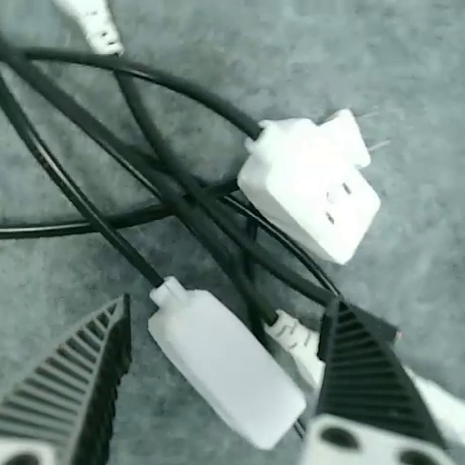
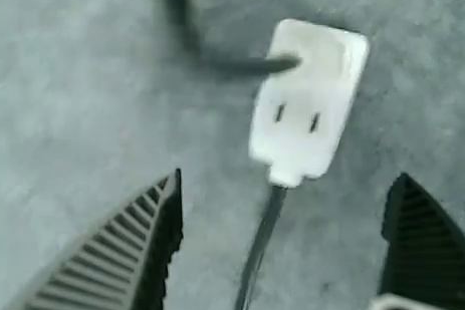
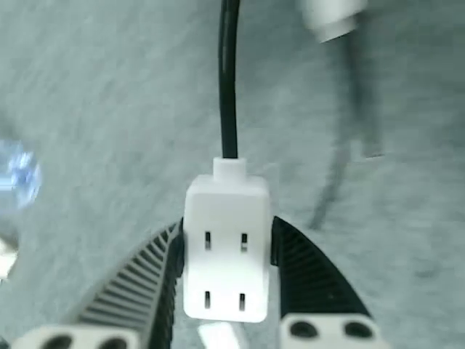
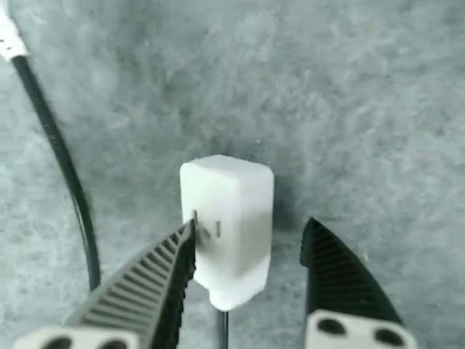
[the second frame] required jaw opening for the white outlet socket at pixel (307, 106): 3.1 cm
